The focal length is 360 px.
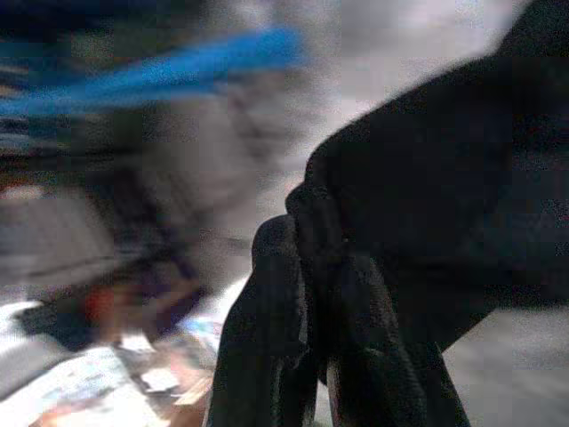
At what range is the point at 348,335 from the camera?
0.063 m

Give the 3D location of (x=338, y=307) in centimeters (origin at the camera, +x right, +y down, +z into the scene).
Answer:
(1.0, 1.8, 6.8)

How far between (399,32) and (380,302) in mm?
885

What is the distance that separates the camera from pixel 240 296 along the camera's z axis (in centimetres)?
6.8

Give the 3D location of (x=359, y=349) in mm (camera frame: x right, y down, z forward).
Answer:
(12, 23, 61)

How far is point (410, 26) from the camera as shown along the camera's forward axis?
2.602 ft

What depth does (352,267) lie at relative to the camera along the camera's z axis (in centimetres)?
7.4

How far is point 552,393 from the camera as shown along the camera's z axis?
0.881 meters

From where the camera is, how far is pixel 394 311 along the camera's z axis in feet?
0.215

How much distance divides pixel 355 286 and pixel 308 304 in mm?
10

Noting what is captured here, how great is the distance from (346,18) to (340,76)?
5.13 inches

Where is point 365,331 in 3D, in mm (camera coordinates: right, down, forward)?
(14, 20, 62)

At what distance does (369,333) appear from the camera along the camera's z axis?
6.2cm

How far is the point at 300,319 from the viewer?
62 mm

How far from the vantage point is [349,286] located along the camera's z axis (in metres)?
0.070
